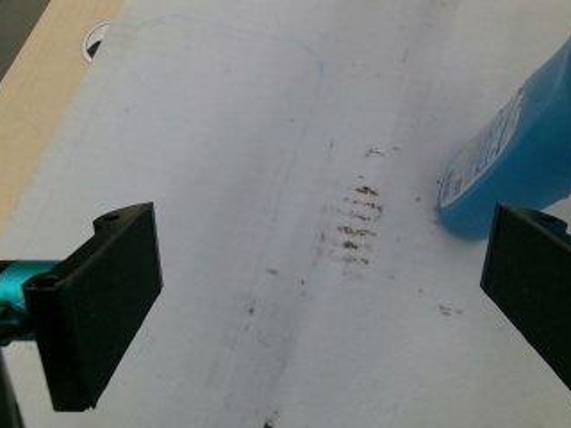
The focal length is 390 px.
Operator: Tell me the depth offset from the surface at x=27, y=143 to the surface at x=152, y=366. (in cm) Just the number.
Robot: -7.4
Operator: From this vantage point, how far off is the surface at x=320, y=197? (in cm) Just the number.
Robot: 29.9
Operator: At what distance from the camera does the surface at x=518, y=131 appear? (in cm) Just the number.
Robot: 18.6
